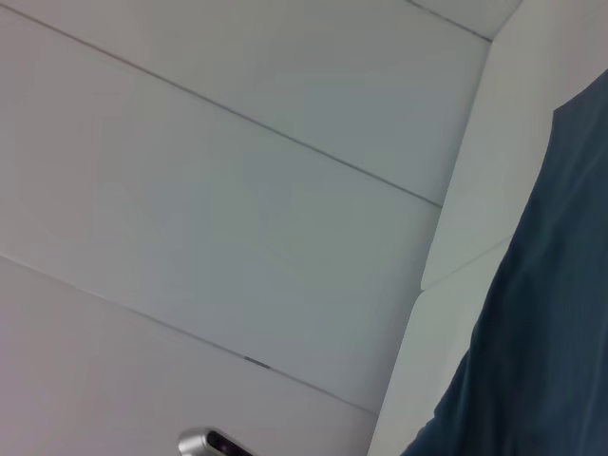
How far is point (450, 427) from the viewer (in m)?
0.56

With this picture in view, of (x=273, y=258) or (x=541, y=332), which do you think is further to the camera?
(x=273, y=258)

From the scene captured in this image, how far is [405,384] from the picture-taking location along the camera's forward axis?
85.2cm

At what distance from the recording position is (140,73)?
1076 mm

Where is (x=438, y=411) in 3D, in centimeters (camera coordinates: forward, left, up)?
(60.5, -13.4, -19.0)

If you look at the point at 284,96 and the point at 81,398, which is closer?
the point at 81,398

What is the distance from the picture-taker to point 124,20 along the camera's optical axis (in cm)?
109.9

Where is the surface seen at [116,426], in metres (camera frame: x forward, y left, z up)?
(0.907, 0.301, -0.306)

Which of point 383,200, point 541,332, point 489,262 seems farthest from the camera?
point 383,200

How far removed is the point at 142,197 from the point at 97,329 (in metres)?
0.24

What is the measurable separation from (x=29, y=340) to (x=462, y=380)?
68.6cm

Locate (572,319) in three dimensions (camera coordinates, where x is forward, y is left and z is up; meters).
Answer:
(0.504, -0.228, -0.078)

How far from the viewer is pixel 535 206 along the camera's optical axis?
0.66 m

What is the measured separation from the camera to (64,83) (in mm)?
1049

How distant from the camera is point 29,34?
106.3 centimetres

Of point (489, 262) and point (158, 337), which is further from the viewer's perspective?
point (158, 337)

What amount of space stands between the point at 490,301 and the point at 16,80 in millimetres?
897

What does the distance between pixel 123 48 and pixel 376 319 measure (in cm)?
68.4

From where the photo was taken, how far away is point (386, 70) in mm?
1160

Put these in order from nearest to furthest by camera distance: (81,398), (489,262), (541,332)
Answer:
(541,332) < (489,262) < (81,398)

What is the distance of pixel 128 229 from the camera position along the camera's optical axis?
99.5cm

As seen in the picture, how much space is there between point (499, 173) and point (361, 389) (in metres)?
0.42

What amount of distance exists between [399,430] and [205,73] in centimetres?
72.1
